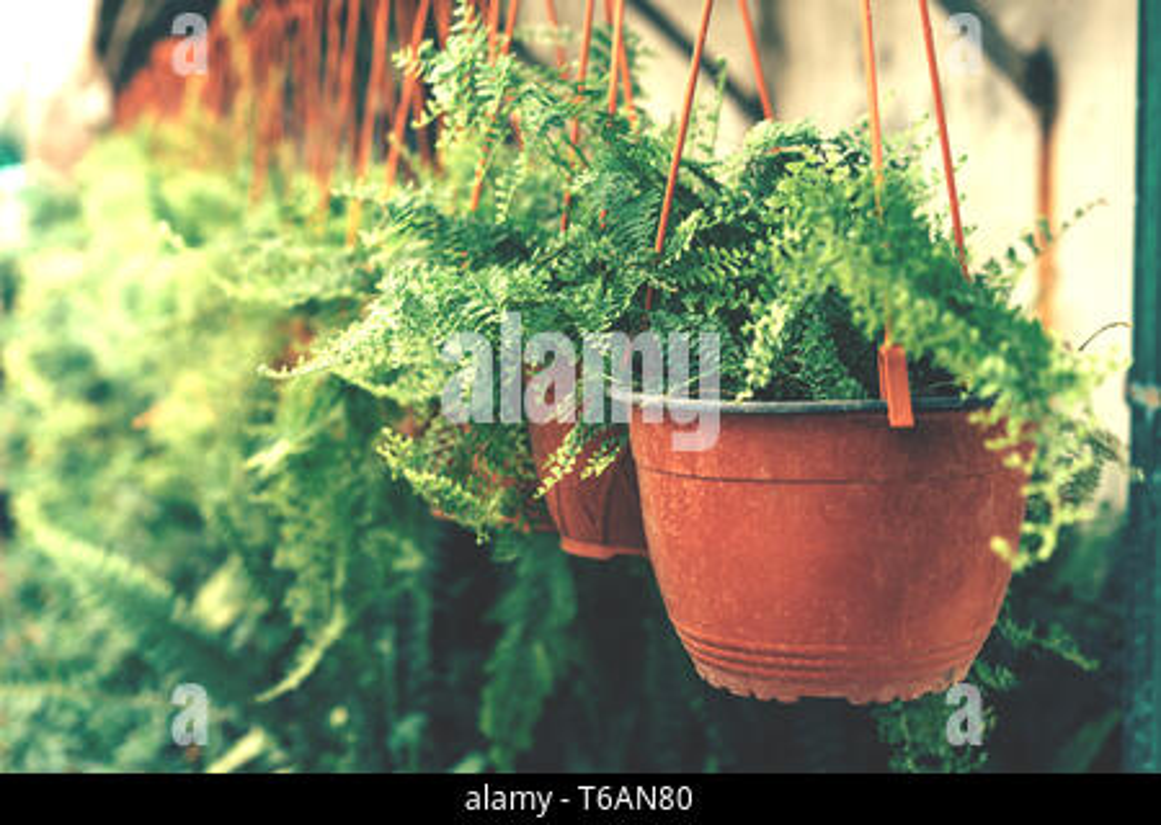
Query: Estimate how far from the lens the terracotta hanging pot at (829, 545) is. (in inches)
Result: About 34.0 inches
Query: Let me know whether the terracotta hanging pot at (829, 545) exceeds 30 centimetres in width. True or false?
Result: False
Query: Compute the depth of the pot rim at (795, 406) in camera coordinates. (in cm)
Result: About 84.4 centimetres
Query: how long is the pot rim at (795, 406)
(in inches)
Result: About 8.9 inches
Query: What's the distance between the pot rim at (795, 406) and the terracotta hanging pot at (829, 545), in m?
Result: About 0.090 metres
